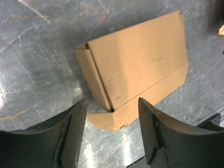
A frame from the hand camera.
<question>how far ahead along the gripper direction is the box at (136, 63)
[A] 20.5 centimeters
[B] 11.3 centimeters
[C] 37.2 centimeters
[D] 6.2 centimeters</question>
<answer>[D] 6.2 centimeters</answer>
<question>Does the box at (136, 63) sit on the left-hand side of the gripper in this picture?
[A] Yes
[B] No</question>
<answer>[B] No</answer>
